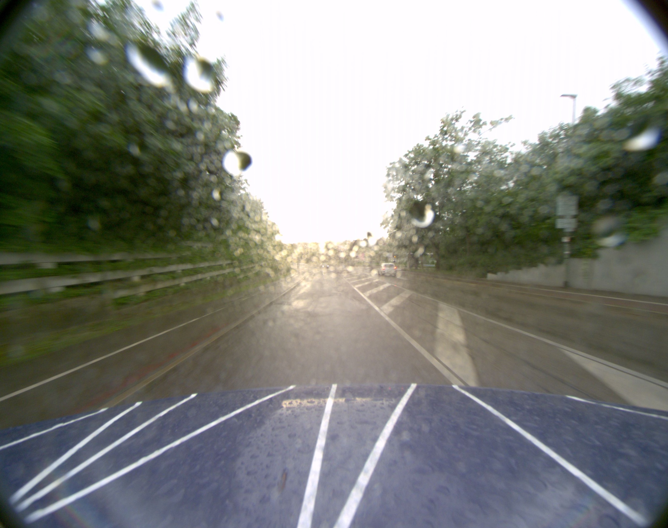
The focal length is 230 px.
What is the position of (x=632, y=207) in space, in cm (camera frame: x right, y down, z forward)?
(1271, -253, 1003)

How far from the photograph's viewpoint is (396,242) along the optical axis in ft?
125

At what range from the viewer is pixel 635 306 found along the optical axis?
729cm

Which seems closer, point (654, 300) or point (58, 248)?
point (58, 248)

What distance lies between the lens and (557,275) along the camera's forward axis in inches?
436

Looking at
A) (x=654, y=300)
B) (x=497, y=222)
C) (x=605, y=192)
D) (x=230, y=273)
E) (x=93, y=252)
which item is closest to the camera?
(x=93, y=252)

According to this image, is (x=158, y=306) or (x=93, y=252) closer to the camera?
(x=93, y=252)

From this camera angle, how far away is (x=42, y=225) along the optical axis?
4.85 metres

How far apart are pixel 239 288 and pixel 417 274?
65.3 feet

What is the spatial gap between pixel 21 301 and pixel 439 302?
11926 millimetres

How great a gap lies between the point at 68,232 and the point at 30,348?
323cm

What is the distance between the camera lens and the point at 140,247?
807cm

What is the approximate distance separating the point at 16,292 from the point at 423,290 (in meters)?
14.8

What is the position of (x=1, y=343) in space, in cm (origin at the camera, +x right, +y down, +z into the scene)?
(-652, 150, 458)

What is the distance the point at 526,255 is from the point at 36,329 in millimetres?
18879

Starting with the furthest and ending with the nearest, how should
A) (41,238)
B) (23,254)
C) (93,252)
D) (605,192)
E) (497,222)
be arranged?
1. (497,222)
2. (605,192)
3. (93,252)
4. (41,238)
5. (23,254)

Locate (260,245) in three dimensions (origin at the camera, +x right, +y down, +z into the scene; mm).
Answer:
(-8075, -2317, 25472)

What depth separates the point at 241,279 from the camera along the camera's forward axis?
689 inches

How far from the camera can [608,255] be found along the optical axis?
9048mm

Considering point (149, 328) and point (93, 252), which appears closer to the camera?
point (149, 328)

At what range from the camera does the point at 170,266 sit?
32.6 feet

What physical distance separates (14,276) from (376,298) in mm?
10831

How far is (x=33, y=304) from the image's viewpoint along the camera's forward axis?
5.22 meters
